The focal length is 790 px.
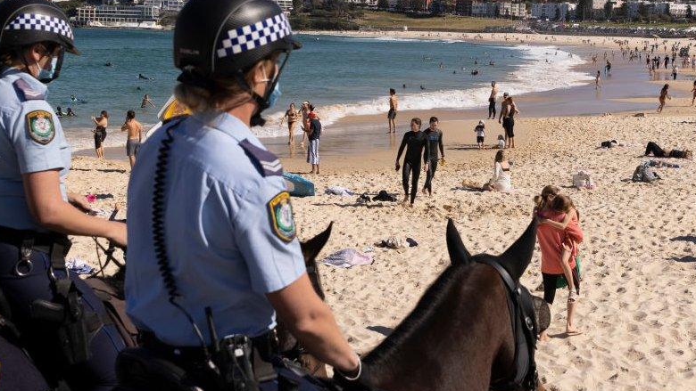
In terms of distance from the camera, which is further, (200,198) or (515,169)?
(515,169)

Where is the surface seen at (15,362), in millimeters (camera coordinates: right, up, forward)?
(-1331, -672, 3174)

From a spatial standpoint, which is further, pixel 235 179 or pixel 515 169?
pixel 515 169

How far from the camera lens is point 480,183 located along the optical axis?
757 inches

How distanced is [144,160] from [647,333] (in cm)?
795

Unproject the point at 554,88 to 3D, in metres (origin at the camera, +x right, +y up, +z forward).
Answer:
(14.33, 7.43, 54.24)

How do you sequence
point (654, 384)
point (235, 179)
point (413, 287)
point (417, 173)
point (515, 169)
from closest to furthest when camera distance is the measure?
1. point (235, 179)
2. point (654, 384)
3. point (413, 287)
4. point (417, 173)
5. point (515, 169)

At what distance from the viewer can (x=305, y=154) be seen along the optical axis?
24.8m

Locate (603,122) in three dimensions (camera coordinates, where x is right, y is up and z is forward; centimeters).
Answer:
(1059, 303, 3241)

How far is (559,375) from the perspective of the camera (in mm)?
7897

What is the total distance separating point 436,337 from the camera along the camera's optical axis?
10.6 ft

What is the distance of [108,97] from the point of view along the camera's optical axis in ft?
155

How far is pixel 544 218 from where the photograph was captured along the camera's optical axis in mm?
9178

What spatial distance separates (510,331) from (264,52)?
1.84 m

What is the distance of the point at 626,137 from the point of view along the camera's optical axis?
2750 centimetres

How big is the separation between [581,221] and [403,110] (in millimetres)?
25721

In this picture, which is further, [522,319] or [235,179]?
[522,319]

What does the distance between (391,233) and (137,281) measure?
11.8 m

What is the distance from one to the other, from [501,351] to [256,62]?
1862mm

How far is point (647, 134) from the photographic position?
28.0 meters

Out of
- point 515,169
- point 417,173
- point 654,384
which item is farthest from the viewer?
point 515,169

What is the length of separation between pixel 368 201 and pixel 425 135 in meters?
1.88

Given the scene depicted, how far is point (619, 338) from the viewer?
29.1ft
